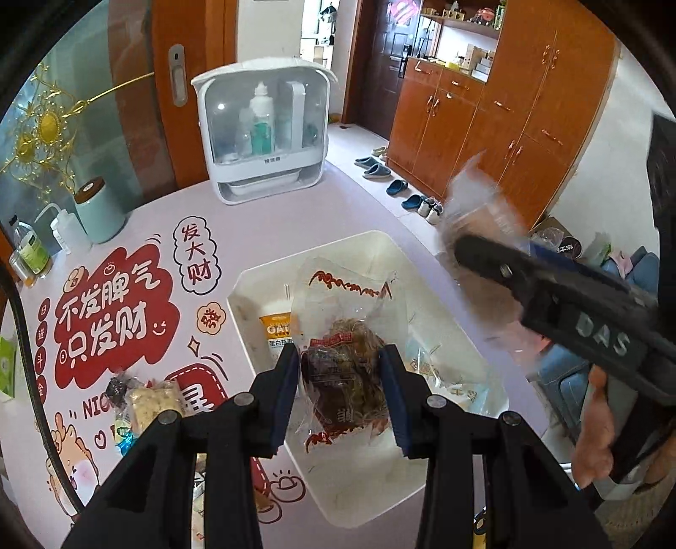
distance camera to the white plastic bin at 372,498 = 23.1 cm
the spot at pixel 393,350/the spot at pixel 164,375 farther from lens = the spot at pixel 164,375
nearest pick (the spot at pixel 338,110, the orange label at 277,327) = the orange label at 277,327
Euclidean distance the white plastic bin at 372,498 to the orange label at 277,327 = 25.9 cm
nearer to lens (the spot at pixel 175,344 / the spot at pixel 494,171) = the spot at pixel 175,344
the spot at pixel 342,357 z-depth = 11.7 cm
